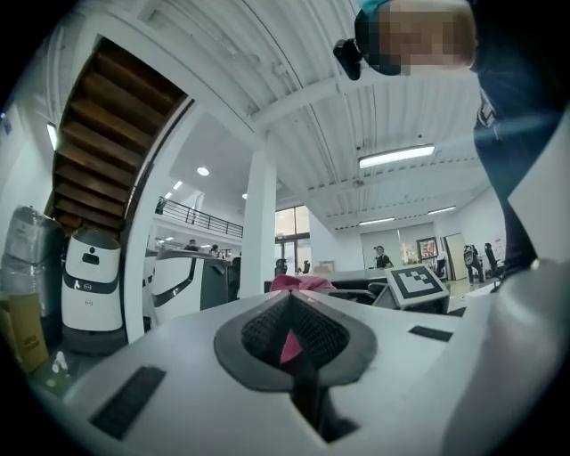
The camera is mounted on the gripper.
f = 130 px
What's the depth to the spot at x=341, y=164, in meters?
approx. 2.181 meters
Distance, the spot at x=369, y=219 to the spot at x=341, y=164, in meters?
approx. 2.843 meters
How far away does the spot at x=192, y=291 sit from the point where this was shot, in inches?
approx. 36.7 inches
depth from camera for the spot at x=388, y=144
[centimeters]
approx. 163.1 centimeters
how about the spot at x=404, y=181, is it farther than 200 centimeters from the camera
yes
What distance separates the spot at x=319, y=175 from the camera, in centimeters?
approx. 252.4 centimeters
